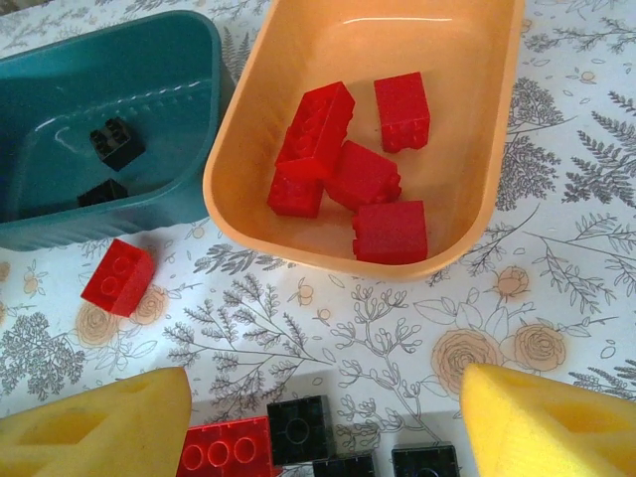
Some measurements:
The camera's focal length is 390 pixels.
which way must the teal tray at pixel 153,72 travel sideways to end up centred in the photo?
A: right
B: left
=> A
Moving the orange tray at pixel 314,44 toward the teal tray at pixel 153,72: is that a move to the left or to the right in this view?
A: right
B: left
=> B
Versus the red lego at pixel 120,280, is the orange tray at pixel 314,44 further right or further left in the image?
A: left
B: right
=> B
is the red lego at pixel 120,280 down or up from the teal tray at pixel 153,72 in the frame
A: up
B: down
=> B
